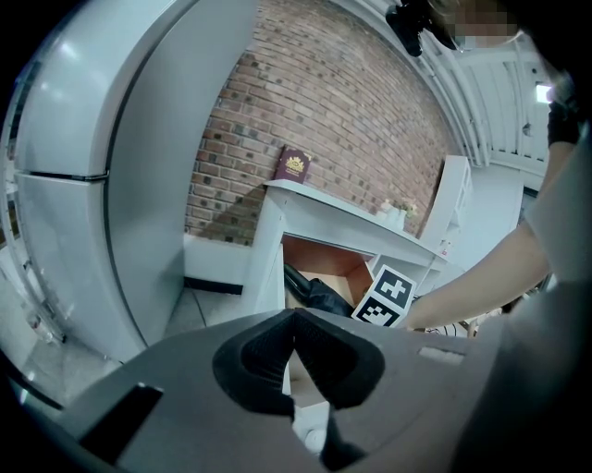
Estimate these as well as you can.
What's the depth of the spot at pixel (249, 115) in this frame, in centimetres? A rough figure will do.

56 cm

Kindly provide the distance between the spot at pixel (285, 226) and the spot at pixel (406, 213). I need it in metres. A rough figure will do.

1.20 m

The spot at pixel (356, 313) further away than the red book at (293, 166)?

No

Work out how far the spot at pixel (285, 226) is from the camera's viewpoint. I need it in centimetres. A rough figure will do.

28 cm

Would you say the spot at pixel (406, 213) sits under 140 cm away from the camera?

Yes

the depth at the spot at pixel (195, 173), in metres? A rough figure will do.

0.60 m

